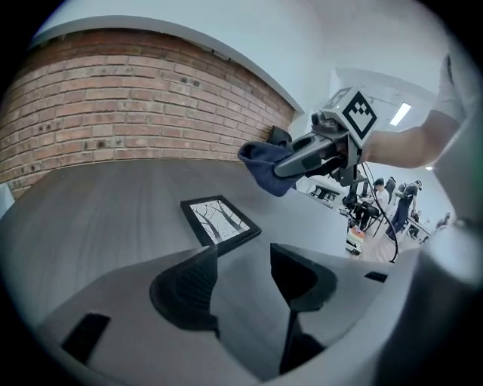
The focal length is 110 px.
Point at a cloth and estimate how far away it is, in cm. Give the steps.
Location: (260, 157)
Edge pixels: (253, 177), (291, 149)
Size in the image = sqrt((291 - 253)^2 + (177 - 149)^2) = 47 px
True size ≈ 8.1 cm
Distance = focal length * true size / size in the image = 110 * 8.1 / 47 = 19.0 cm
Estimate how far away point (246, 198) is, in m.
0.351
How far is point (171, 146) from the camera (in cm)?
54.1
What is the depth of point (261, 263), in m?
0.159
